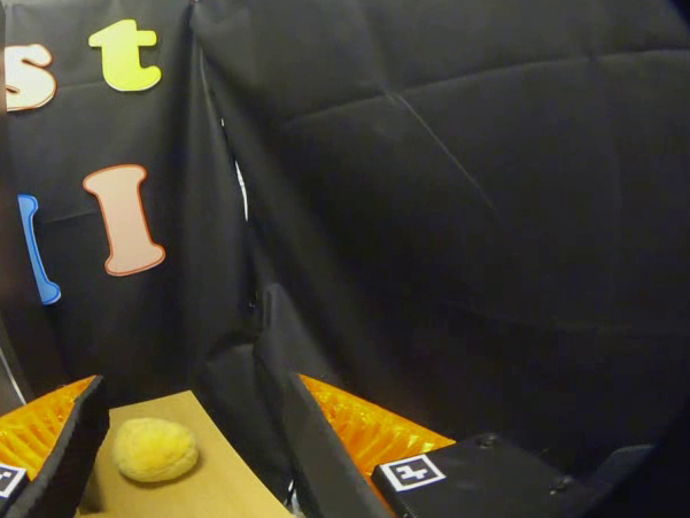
When point x=435, y=362 and point x=208, y=307 are compared by camera distance, the farther is point x=208, y=307.
Point x=136, y=397 appears at a camera distance of 89.4 centimetres.
The scene depth at point x=380, y=394 is 81.2 centimetres.
